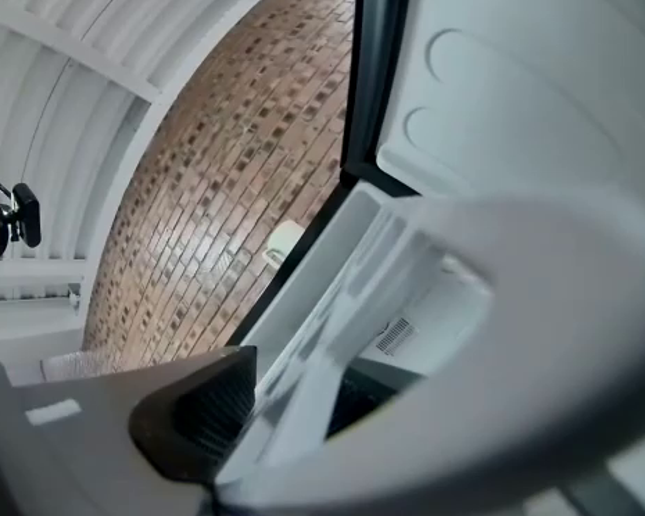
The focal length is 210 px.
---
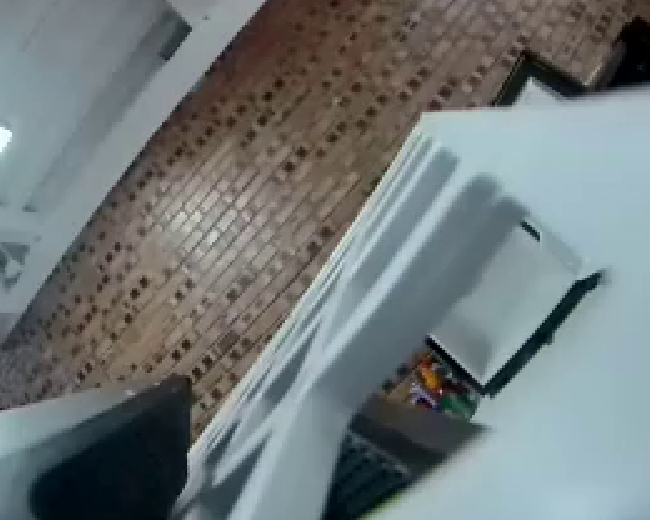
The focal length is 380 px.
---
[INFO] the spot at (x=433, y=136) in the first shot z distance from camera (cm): 14.6
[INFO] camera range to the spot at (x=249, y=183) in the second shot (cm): 151.7
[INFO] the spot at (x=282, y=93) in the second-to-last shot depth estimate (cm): 67.0
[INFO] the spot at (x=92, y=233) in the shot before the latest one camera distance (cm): 106.4
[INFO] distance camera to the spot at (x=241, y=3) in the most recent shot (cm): 156.8
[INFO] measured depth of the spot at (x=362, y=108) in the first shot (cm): 15.3
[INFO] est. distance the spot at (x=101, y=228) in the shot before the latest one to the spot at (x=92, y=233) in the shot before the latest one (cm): 35.5
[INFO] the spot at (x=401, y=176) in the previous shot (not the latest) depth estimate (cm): 17.8
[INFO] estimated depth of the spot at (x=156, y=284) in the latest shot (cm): 157.9
